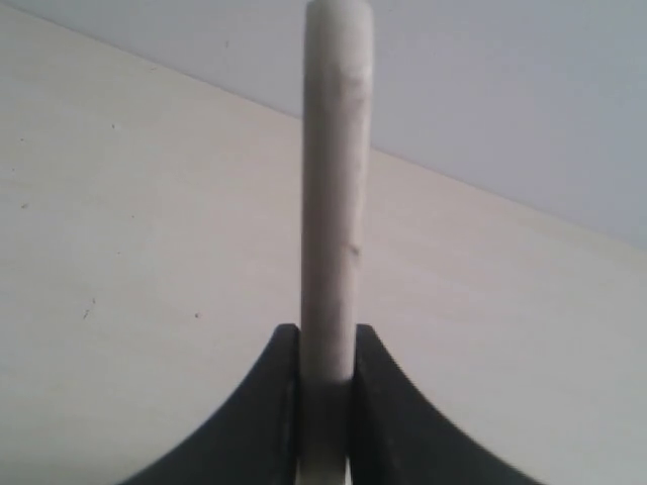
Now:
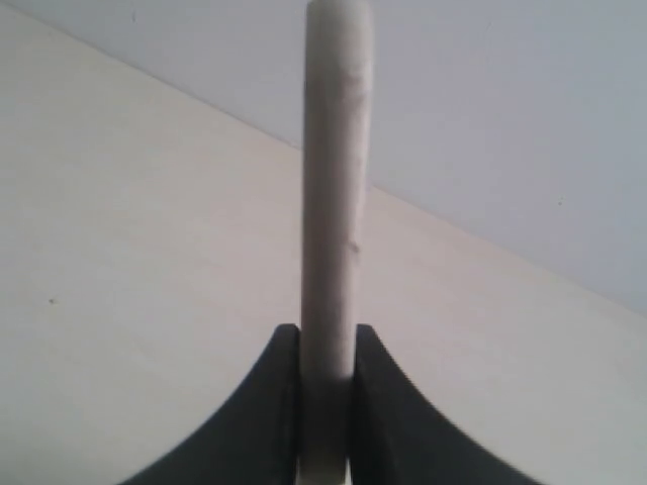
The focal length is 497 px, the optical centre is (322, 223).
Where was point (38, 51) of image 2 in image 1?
[145, 86]
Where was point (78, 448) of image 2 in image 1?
hidden
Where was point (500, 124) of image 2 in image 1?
[600, 106]
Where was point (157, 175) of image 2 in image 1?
[263, 191]
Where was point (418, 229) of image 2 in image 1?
[517, 223]
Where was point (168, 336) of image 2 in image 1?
hidden
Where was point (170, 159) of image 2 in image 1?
[272, 174]
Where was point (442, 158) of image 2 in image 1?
[537, 147]
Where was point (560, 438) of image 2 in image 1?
out of view
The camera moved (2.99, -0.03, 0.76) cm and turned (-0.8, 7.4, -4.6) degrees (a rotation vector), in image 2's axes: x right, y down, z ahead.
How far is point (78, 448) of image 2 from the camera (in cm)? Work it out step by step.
Match in image 1: hidden, so can't triangulate
Depth by eye ~ 22.1 cm
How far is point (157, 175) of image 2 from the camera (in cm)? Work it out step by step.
Match in image 1: (263, 191)
Lens distortion: small
Corrected for the turn = (263, 191) rotated by (0.8, -7.4, 4.6) degrees = (200, 176)
Disparity in x = 200 - 157 = 43 px
Pixels from centre = 200 - 322 = -122 px
Depth = (focal length * move right - pixels from centre * move ahead) / disparity = (497 * 2.99 - (-122) * 0.76) / 43 = (1486.03 - (-92.72)) / 43 = 1578.75 / 43 = 36.7 cm
